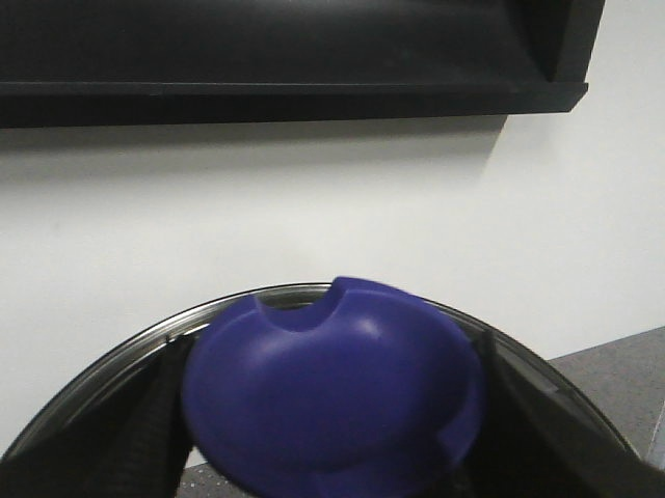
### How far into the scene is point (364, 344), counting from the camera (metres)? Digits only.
0.097

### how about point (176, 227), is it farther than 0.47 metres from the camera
Nope.

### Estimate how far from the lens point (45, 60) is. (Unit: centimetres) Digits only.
26.3

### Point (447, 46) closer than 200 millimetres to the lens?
Nope.

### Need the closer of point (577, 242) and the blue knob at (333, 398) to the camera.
blue knob at (333, 398)

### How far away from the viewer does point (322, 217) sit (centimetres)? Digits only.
42.9

